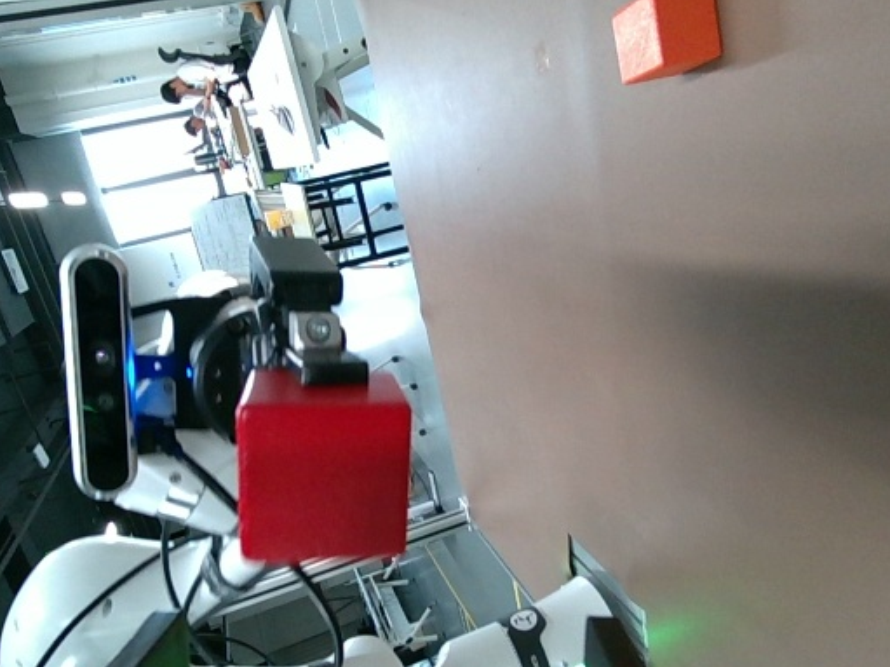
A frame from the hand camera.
Q: What lateral offset separates the red block @ (x=323, y=451) from the gripper's fingertips in cm? Digits only. Use signs: + is left.
A: 3
Q: In the end effector frame, what up/down move lines me up with the red block @ (x=323, y=451) in cm? Digits only. Count up as positive.
A: 3
